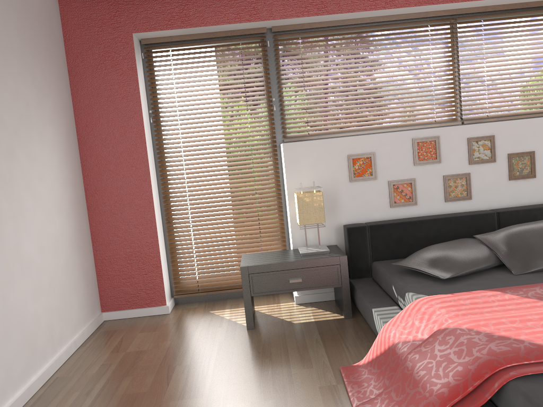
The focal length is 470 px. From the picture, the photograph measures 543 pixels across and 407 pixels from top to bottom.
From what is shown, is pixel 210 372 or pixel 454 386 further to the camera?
pixel 210 372

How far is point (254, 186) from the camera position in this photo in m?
3.78

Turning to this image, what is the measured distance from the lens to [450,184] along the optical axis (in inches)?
137

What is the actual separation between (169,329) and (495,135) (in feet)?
8.96

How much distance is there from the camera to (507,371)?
1.56 meters

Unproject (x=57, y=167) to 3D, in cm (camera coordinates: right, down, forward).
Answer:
(-140, -23, 307)

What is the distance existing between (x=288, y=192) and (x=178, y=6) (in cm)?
157

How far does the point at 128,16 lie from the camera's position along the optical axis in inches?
134

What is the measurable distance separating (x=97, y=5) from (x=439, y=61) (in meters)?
2.61

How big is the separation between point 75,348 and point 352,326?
1.78m

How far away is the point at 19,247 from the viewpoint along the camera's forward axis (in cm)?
250

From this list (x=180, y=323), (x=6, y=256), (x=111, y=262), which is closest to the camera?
(x=6, y=256)

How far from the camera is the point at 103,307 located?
11.8ft

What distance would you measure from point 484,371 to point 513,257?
137 centimetres

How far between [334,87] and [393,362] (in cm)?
225

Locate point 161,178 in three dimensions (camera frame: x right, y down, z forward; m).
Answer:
(-0.86, -0.19, 3.71)

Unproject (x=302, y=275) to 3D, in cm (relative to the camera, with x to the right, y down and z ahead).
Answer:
(20, 47, 307)

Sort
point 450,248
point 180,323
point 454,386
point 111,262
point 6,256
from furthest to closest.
point 111,262
point 180,323
point 450,248
point 6,256
point 454,386

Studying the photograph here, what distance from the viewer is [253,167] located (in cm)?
377

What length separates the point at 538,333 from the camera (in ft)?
5.71

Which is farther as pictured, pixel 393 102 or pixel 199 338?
pixel 393 102

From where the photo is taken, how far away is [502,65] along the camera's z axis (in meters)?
3.69

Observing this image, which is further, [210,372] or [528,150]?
[528,150]
